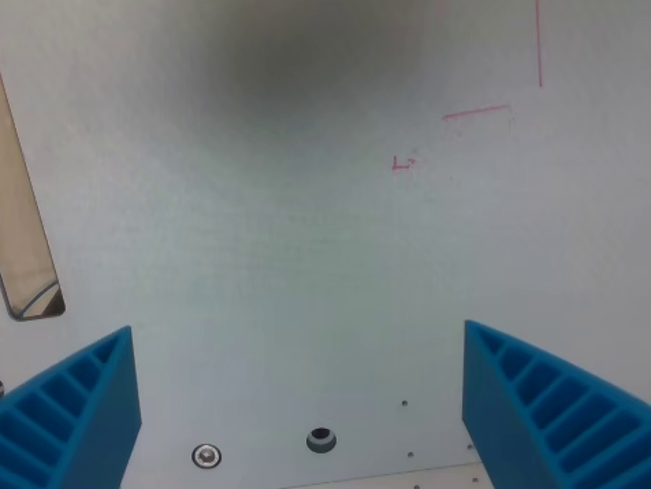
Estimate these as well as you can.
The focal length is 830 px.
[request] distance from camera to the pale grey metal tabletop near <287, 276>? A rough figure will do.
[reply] Looking through the camera, the pale grey metal tabletop near <287, 276> is about 36 cm away.
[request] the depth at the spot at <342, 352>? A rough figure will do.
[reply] The spot at <342, 352> has a depth from the camera of 37 cm.
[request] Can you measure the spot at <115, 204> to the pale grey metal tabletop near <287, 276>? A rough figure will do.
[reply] The real-world distance between the spot at <115, 204> and the pale grey metal tabletop near <287, 276> is approximately 8 cm.
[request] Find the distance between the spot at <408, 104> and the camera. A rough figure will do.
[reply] Measured from the camera, the spot at <408, 104> is 33 cm away.
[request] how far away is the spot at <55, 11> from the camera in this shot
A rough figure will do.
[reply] The spot at <55, 11> is at a depth of 31 cm.
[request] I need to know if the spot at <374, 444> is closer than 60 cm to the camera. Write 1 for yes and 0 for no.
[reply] 1
